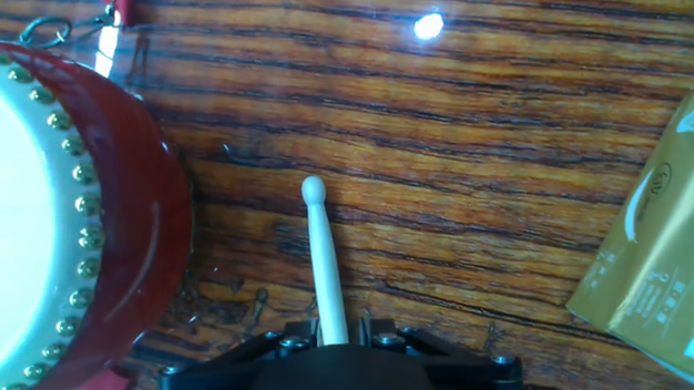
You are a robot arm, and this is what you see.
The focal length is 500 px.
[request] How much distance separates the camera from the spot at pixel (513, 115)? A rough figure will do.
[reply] Approximately 0.29 metres.
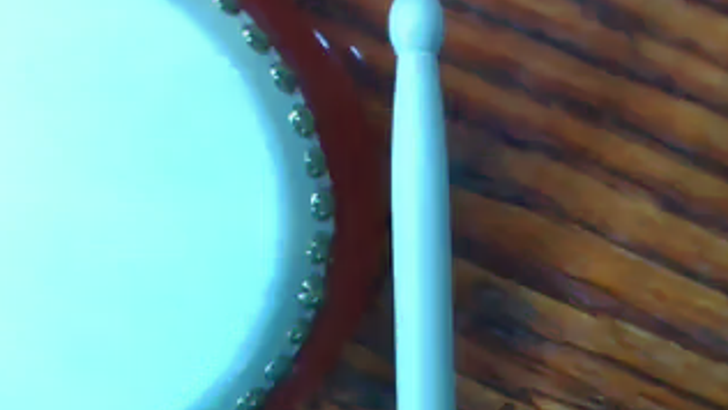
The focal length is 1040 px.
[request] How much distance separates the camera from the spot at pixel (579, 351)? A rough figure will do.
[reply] Approximately 0.41 metres.
